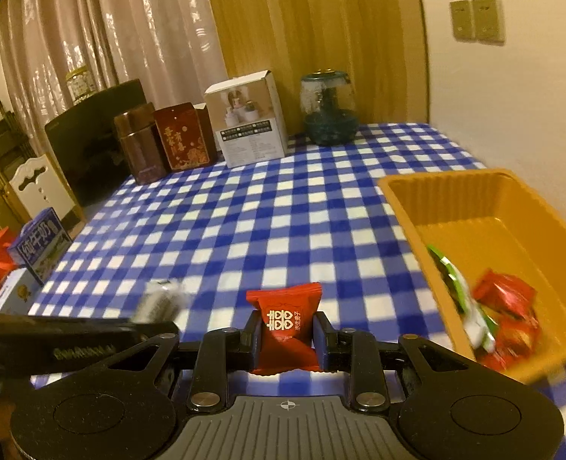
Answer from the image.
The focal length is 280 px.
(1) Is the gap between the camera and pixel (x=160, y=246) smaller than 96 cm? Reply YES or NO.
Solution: YES
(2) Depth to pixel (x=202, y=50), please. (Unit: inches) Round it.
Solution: 49 in
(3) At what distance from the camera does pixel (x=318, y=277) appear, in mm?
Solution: 303 mm
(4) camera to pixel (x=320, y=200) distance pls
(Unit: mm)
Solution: 431 mm
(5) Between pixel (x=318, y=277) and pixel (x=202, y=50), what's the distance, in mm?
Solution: 1466 mm
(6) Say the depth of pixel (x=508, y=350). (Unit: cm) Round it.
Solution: 15 cm
